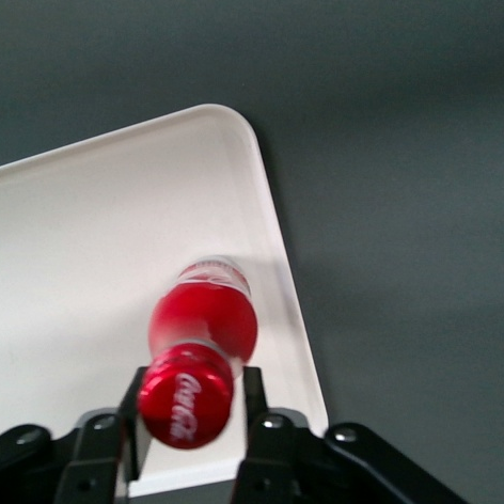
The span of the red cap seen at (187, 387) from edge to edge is 0.026 metres.
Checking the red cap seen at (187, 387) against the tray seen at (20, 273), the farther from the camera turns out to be the tray.
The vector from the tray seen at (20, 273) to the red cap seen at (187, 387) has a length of 0.241 metres.
